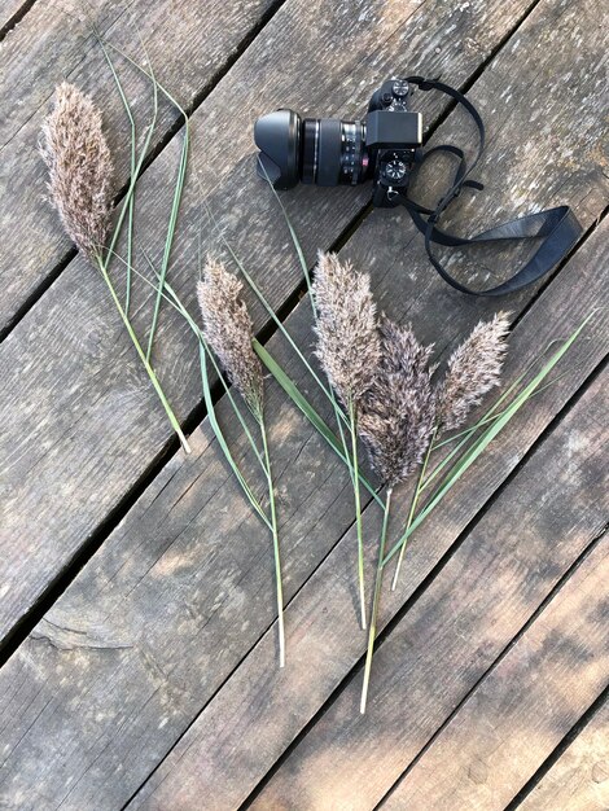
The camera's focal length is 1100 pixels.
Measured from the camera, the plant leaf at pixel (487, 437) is 1144 mm away.
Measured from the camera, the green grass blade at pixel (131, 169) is 1179 mm away.
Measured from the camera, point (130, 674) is 1176 mm away.
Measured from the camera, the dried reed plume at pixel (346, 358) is 1123 mm away.
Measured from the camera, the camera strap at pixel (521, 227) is 1158 mm away.
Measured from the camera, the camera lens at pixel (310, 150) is 1113 mm away.
